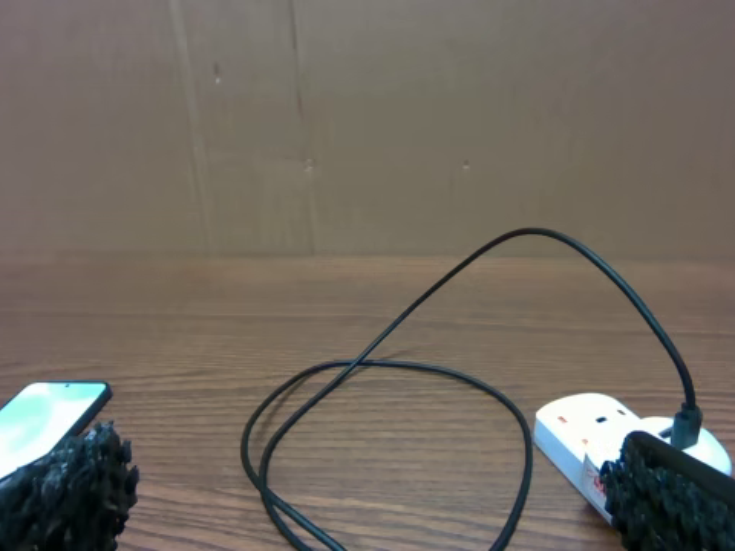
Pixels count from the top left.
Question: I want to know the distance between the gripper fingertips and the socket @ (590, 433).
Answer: Estimated at 26.1 cm.

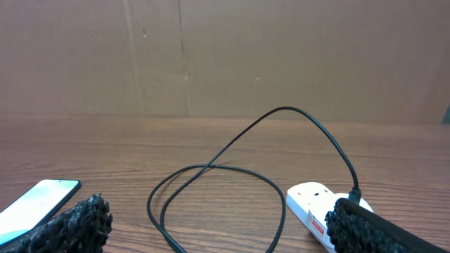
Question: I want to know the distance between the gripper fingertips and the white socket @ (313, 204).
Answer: Estimated at 24.8 cm.

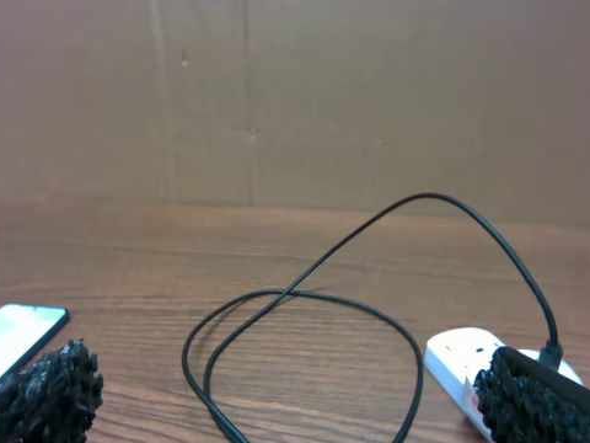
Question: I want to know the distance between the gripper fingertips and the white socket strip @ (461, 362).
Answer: Estimated at 25.9 cm.

